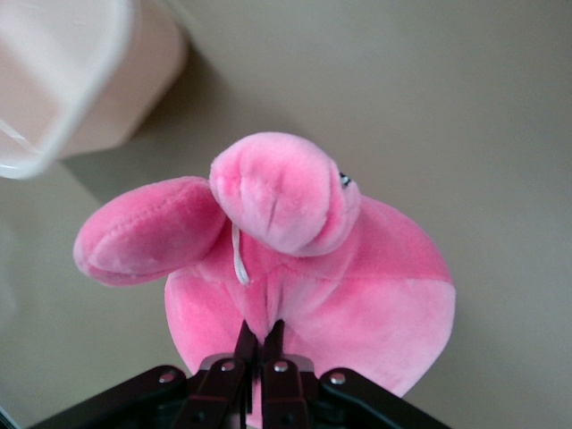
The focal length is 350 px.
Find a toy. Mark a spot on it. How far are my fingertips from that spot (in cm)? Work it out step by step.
Where the fingertips would meet: at (265, 341), depth ≈ 16.4 cm
Toy: at (263, 243), depth ≈ 15.8 cm
Ahead = object depth - fingertip depth = 15.8 - 16.4 = -0.6 cm
Right of the fingertips ≈ -0.1 cm
Down from the fingertips ≈ -4.7 cm
Distance = √(ahead² + right² + down²) = √((-0.6)² + (-0.1)² + (-4.7)²) = 4.7 cm
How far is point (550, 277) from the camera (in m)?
0.373
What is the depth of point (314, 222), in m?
0.141
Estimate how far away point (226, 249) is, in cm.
17.1
